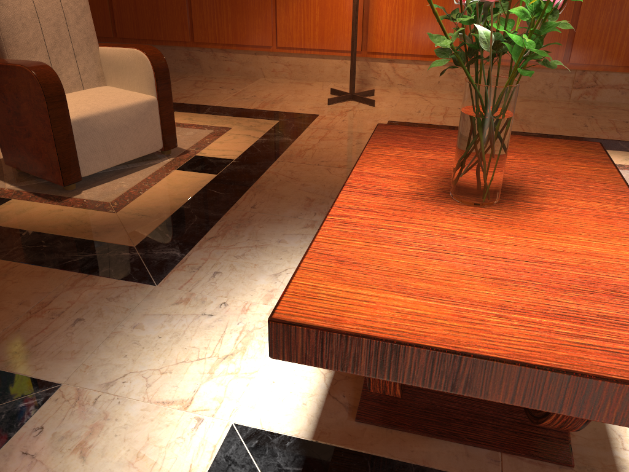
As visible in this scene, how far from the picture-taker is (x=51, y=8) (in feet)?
9.10

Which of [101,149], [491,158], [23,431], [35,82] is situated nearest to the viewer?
[491,158]

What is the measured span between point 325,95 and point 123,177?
82.2 inches

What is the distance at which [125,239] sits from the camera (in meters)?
2.23

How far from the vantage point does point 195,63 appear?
16.8ft

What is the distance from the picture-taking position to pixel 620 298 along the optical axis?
3.16ft

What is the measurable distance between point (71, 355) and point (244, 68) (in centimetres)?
384

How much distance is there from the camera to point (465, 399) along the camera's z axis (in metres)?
1.41

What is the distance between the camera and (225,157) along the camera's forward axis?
10.2 feet

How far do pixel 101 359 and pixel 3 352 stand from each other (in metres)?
0.30

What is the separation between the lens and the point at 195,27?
16.2 feet

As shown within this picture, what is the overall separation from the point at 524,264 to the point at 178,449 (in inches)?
35.7

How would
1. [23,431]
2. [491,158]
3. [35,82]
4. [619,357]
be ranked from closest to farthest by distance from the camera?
1. [619,357]
2. [491,158]
3. [23,431]
4. [35,82]

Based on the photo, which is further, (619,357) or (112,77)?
(112,77)

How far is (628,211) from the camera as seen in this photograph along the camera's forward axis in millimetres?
1282

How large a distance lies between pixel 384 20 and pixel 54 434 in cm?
398

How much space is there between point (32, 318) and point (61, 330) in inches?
5.2

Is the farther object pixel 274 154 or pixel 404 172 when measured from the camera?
pixel 274 154

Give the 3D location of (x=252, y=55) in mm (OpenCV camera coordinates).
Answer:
(-561, -1441, 4948)

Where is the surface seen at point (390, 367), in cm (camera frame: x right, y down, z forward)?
(12, 25, 87)

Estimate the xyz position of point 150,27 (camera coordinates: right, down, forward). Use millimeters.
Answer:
(-1513, -1727, 5032)

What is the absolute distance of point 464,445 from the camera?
1.32 m

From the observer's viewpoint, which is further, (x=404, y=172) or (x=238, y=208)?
(x=238, y=208)
